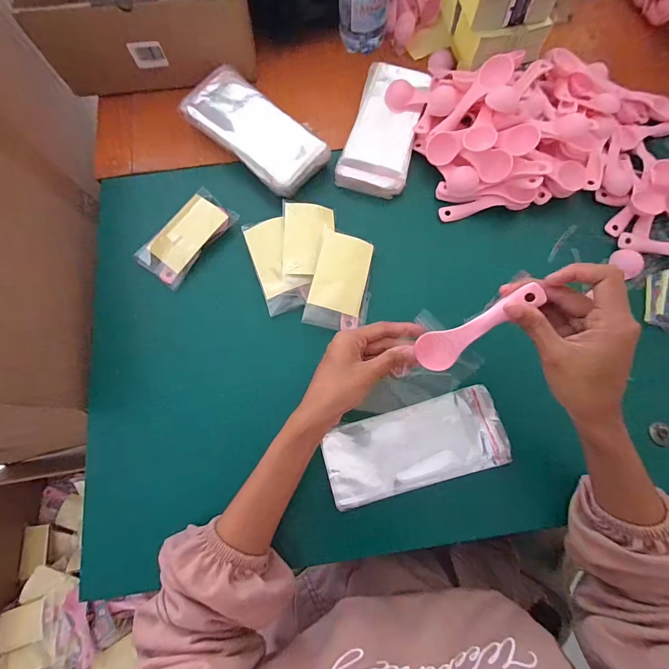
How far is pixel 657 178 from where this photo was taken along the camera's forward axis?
1.378ft

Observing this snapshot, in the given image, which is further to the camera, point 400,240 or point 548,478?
point 400,240

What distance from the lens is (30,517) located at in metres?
0.684

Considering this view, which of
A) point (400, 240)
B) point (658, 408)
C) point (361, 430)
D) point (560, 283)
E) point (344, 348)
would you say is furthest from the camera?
point (658, 408)

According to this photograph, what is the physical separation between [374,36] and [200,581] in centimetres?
65.7

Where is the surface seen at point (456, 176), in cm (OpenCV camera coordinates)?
(15.0, -19.3, 42.0)

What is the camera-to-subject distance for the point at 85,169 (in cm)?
48.9

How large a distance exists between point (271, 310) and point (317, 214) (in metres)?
0.128

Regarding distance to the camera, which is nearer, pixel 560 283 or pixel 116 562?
pixel 560 283

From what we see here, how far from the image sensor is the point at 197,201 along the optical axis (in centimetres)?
42.6

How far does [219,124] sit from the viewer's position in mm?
427

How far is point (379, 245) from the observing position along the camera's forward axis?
476 millimetres

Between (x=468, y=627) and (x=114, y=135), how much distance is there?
691mm

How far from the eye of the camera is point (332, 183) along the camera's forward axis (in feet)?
1.480

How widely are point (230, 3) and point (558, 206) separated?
0.585 m

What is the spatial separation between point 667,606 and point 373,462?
24.5 centimetres

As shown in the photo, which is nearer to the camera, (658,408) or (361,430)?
(361,430)

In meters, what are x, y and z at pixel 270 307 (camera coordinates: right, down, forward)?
(-0.074, -0.032, 0.399)

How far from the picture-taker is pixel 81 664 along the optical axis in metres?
0.561

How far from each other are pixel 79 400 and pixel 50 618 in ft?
1.634

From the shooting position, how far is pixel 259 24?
1.546 feet

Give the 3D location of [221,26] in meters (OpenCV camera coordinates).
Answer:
(-0.182, -0.497, 0.555)

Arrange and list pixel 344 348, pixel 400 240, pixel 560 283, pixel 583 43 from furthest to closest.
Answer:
1. pixel 583 43
2. pixel 400 240
3. pixel 344 348
4. pixel 560 283
